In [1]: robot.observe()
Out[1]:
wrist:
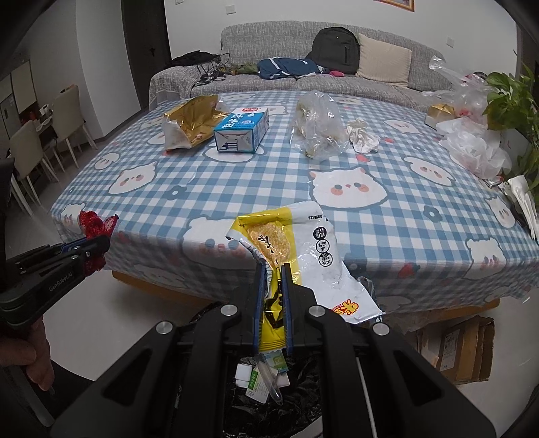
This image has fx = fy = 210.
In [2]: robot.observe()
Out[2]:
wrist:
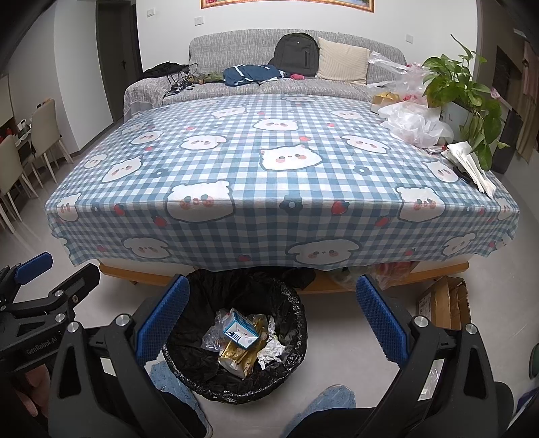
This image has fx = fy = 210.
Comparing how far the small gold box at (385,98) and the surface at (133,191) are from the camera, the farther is the small gold box at (385,98).
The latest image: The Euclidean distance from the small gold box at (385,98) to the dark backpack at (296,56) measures 1141 millimetres.
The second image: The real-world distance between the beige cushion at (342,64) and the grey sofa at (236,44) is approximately 878 millimetres.
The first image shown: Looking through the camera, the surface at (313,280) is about 128 millimetres away.
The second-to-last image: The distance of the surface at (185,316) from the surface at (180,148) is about 520 millimetres.
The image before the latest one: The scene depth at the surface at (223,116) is 404 millimetres.
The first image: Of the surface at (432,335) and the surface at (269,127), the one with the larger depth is the surface at (432,335).
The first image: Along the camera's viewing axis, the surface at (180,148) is 347 millimetres out.
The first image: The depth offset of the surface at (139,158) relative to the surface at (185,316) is -240 millimetres.
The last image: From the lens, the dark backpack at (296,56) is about 1228 millimetres away.
